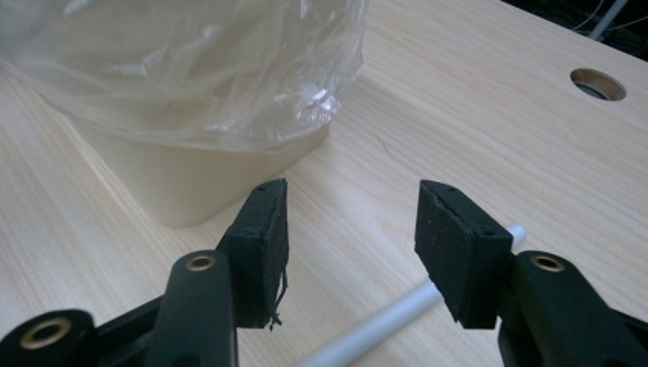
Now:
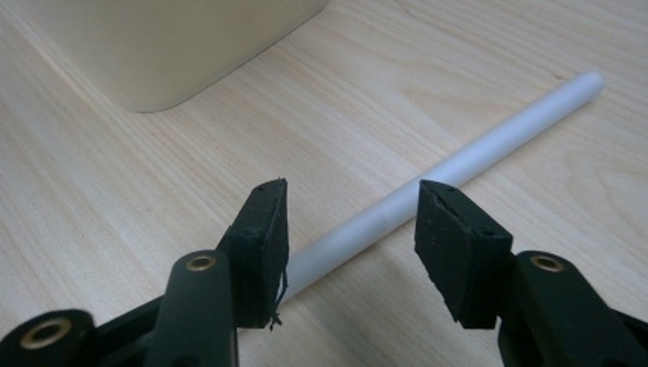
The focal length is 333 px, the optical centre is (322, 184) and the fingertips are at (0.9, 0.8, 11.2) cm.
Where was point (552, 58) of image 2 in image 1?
[494, 204]
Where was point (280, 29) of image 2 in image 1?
[287, 162]
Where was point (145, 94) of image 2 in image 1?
[174, 211]
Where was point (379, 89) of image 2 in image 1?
[362, 221]
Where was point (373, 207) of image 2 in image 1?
[357, 327]
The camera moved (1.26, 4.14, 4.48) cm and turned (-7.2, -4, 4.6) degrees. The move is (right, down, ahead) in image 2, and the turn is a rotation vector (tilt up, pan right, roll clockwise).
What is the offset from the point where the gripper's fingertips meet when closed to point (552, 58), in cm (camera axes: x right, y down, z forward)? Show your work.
Match in image 1: (494, 204)
Lens distortion: small
With the camera's turn undone = (494, 204) rotated by (7.2, 4, -4.6) degrees = (525, 147)
Disparity in y = 147 - 58 = 89 px
Pixels from centre = 147 - 184 = -37 px
Depth = (focal length * move down - pixels from centre * move ahead) / disparity = (333 * 4.14 - (-37) * 4.48) / 89 = (1378.62 - (-165.76)) / 89 = 1544.38 / 89 = 17.4 cm
Right of the camera: about 12.2 cm
Down from the camera: about -6.6 cm
From the fingertips = (right, down, depth) - fingertips = (12.2, -6.6, 17.4) - (0.9, 0.8, 11.2) = (11.3, -7.4, 6.2) cm
Between the fingers? no
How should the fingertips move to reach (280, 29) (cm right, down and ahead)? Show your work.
Match in image 1: (287, 162)
Lens distortion: small
With the camera's turn undone = (287, 162) rotated by (7.2, 4, -4.6) degrees = (307, 122)
Disparity in y = 122 - 29 = 93 px
Pixels from centre = 122 - 184 = -62 px
Depth = (focal length * move down - pixels from centre * move ahead) / disparity = (333 * 4.14 - (-62) * 4.48) / 93 = (1378.62 - (-277.76)) / 93 = 1656.38 / 93 = 17.8 cm
Right of the camera = (x - centre x) * depth / focal length = (280 - 322) * 17.8 / 333 = -2.2 cm
Down from the camera = (y - centre y) * depth / focal length = (29 - 184) * 17.8 / 333 = -8.3 cm
From the fingertips = (right, down, depth) - fingertips = (-2.2, -8.3, 17.8) - (0.9, 0.8, 11.2) = (-3.1, -9.1, 6.6) cm
Between the fingers? no
